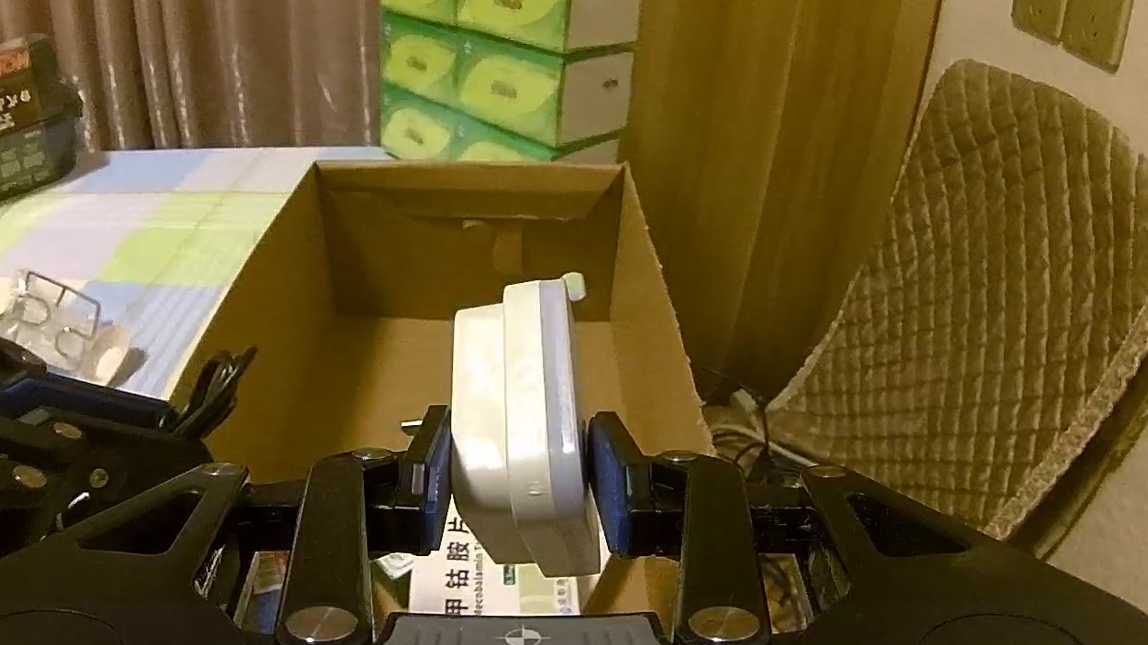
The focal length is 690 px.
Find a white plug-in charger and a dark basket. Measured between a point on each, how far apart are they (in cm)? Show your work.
White plug-in charger: pixel (524, 426), depth ~ 11.8 cm
Dark basket: pixel (2, 133), depth ~ 58.4 cm
Offset in the image plane ~ 58.8 cm
Depth offset = 58.4 - 11.8 = 46.6 cm
Straight-line distance = sqrt(offset in the image plane**2 + depth offset**2) = sqrt(58.8**2 + 46.6**2) = 75.0 cm
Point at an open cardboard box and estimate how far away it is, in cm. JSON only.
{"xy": [653, 261], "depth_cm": 33.6}
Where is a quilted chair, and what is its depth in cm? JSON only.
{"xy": [1010, 289], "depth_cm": 50.4}
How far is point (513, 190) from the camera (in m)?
0.43
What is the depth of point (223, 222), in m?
0.61
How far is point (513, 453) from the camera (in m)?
0.12
